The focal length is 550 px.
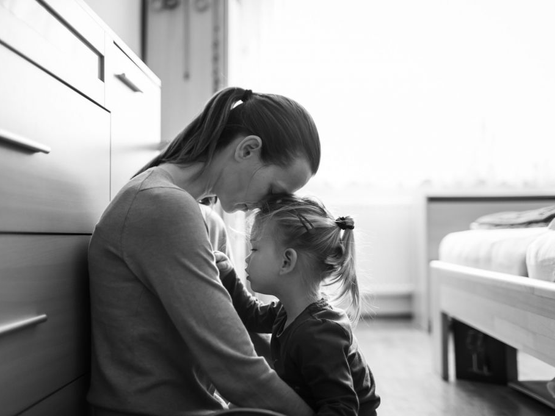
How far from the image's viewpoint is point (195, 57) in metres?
2.60

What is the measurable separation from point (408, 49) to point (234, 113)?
2.51m

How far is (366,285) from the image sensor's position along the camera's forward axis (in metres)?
3.07

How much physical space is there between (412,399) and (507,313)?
496 mm

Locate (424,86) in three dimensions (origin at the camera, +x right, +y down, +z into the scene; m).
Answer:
(0.85, -0.70, 3.19)

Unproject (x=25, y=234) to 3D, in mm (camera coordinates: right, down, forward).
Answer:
(-328, 35, 731)

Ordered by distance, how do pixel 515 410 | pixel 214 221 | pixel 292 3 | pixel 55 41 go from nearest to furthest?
pixel 55 41, pixel 214 221, pixel 515 410, pixel 292 3

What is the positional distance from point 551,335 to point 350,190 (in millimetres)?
2218

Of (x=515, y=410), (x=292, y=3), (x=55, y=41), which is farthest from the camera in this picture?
(x=292, y=3)

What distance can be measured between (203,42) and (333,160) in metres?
1.00

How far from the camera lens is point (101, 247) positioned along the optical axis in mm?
829

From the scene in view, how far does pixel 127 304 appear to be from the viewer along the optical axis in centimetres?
82

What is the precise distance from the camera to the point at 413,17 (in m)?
3.21

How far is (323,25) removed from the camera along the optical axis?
3.22m

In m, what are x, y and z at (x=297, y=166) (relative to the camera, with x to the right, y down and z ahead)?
(0.03, -0.07, 0.97)

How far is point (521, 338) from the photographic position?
122 centimetres

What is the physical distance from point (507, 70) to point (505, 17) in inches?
12.3

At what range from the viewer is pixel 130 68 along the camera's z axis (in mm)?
1144

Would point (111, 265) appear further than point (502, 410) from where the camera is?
No

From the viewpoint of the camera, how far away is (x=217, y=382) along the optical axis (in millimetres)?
748

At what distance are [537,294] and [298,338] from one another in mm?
526

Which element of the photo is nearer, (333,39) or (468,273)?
(468,273)

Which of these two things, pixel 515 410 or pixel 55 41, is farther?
pixel 515 410
